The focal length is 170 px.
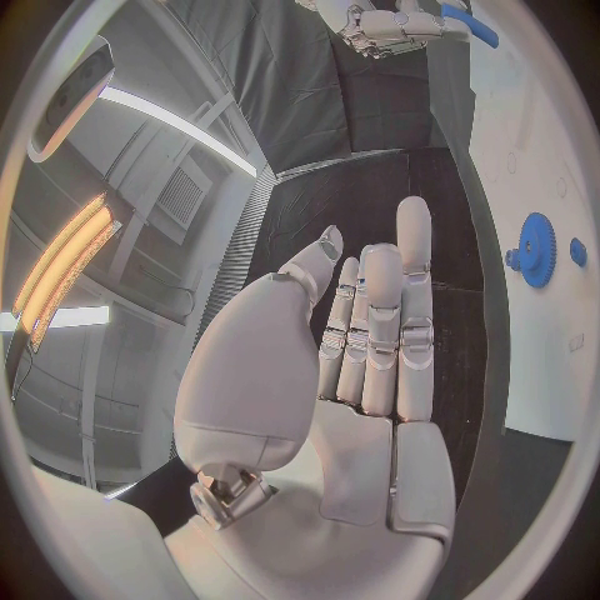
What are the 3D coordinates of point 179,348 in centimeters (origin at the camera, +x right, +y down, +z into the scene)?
(-99.7, 30.3, 113.9)

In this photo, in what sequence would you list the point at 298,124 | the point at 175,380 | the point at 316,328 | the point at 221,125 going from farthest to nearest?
the point at 221,125, the point at 175,380, the point at 298,124, the point at 316,328

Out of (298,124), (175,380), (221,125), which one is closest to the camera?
(298,124)

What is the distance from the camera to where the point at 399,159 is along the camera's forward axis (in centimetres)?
78.5

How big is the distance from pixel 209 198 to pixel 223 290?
0.991 metres

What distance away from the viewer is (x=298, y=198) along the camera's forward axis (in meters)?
1.048

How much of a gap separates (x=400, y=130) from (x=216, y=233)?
158.8 centimetres

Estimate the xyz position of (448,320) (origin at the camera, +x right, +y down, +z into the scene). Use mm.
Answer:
(570, 60, 520)

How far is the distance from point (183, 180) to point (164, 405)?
163.6 centimetres

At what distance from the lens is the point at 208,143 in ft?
3.382

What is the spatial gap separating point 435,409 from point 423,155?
3.509ft

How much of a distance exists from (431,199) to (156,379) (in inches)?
85.85

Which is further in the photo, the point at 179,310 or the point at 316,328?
the point at 179,310

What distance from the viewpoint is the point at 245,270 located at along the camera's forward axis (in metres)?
1.053

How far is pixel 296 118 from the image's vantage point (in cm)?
85.0

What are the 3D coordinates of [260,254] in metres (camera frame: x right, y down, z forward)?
(-0.265, -0.237, 1.033)

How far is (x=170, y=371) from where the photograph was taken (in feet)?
3.656

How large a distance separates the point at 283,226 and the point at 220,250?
621 millimetres

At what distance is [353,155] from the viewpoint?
959 millimetres

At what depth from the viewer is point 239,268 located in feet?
3.589

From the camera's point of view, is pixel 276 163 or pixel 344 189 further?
pixel 276 163

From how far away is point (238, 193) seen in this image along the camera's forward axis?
4.979 feet
